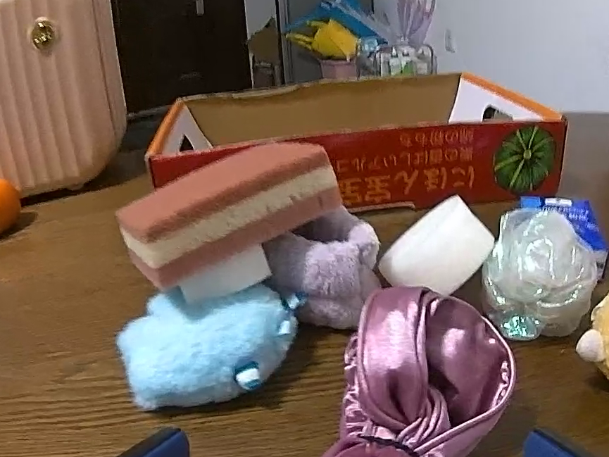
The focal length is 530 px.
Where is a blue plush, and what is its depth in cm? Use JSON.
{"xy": [186, 355], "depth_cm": 22.5}
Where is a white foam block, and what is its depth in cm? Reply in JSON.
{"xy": [449, 243], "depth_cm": 26.7}
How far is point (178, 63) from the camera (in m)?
4.270
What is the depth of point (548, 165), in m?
0.413
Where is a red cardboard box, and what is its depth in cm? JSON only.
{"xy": [405, 142], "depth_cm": 37.6}
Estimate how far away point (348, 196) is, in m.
0.392
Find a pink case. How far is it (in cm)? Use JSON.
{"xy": [7, 84], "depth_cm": 41.6}
